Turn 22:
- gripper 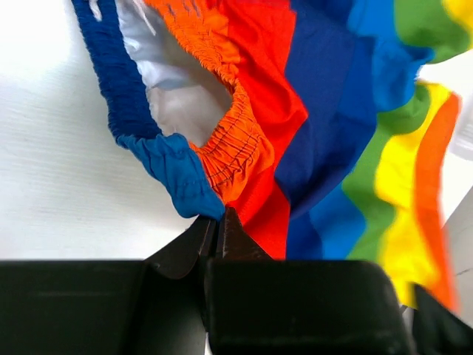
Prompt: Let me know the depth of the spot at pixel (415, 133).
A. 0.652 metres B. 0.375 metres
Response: B.

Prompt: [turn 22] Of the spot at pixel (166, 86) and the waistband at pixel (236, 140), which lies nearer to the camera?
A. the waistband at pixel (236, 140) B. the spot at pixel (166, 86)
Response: A.

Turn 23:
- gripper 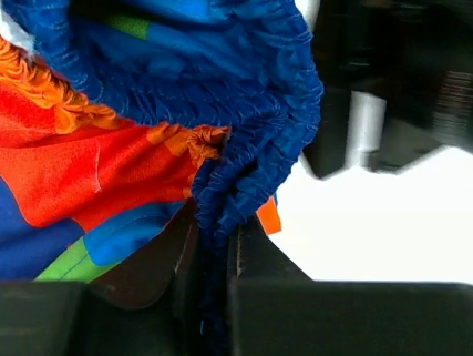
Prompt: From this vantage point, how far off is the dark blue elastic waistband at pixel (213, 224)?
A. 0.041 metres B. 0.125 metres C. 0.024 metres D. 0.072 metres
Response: B.

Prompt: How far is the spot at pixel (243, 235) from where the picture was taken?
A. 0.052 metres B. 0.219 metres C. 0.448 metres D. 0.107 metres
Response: D.

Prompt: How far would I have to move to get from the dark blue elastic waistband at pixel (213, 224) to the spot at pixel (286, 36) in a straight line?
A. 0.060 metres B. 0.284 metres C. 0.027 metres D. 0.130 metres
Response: A.

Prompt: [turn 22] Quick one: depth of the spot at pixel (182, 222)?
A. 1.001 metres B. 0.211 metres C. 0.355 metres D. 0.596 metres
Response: C.

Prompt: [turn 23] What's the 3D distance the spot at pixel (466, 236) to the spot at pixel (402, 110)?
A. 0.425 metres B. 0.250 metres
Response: B.

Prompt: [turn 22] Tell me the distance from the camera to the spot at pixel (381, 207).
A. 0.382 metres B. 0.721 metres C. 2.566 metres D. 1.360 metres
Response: A.

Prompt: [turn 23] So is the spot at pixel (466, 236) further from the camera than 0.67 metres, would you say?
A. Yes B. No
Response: B.

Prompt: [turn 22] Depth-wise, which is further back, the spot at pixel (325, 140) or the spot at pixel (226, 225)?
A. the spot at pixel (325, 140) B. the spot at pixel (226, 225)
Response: A.

